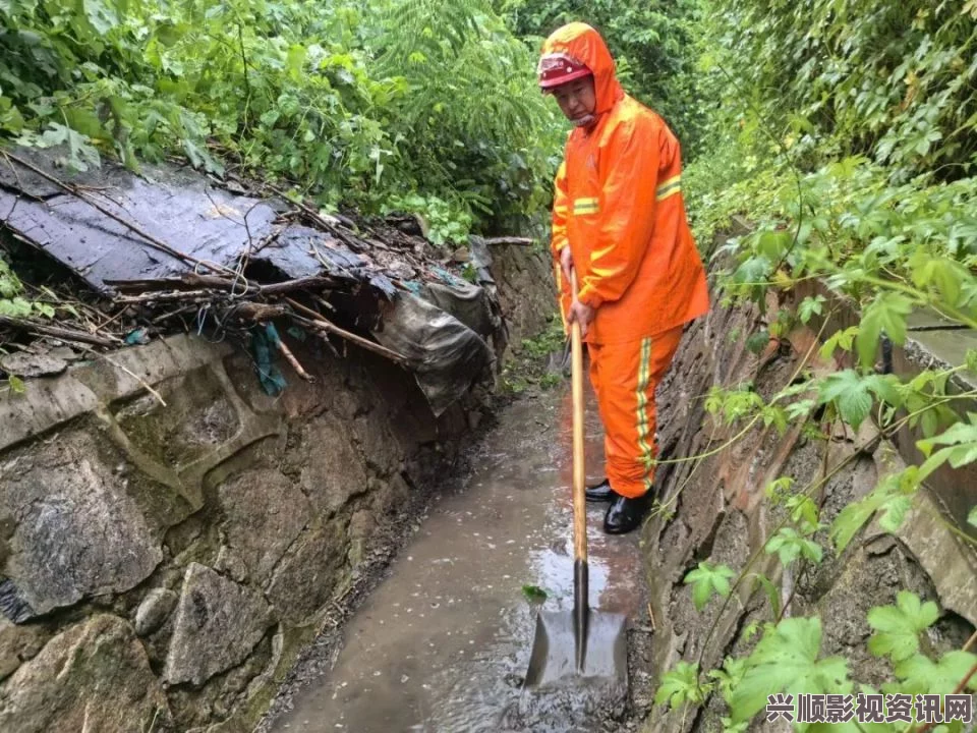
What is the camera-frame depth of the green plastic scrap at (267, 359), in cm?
285.9
